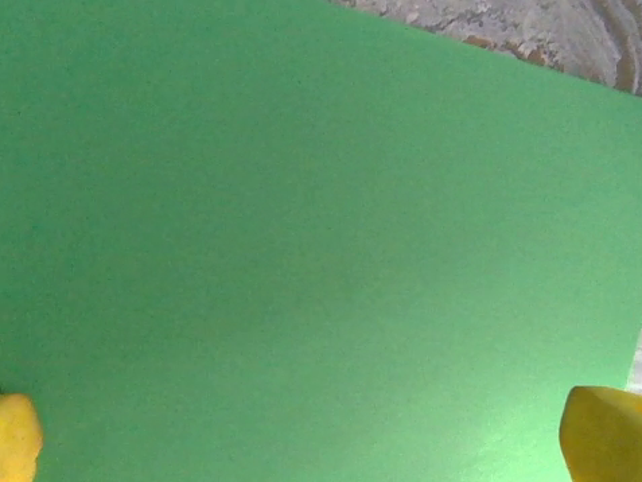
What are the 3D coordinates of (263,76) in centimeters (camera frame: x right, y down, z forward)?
(-1.1, -3.0, 9.6)

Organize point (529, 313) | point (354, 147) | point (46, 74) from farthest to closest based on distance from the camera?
1. point (529, 313)
2. point (354, 147)
3. point (46, 74)

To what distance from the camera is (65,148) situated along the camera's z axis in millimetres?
84

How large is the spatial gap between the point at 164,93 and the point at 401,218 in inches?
2.23

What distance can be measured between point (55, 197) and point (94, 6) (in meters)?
0.032

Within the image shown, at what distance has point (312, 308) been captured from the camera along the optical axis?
112 millimetres

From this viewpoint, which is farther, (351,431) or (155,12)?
(351,431)

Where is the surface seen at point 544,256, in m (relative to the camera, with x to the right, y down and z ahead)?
(0.058, 0.004, 0.140)

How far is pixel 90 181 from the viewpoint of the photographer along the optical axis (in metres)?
0.087

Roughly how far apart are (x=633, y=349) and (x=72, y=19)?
6.87 inches

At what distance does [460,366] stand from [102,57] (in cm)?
10.7

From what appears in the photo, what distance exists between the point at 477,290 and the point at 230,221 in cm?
6.6

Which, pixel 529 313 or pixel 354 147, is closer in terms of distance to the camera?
pixel 354 147

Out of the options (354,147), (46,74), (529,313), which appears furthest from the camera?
(529,313)

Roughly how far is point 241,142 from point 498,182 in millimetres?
65

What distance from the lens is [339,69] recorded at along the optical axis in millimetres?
102

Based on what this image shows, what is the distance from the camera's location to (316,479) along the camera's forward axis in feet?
0.401

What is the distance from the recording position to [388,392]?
4.97 inches

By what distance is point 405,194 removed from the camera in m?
0.116

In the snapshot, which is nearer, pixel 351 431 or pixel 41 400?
pixel 41 400

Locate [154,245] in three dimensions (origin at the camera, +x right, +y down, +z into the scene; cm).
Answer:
(-3.0, 0.1, 9.4)

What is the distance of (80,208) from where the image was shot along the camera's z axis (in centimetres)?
8.7

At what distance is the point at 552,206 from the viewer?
138mm
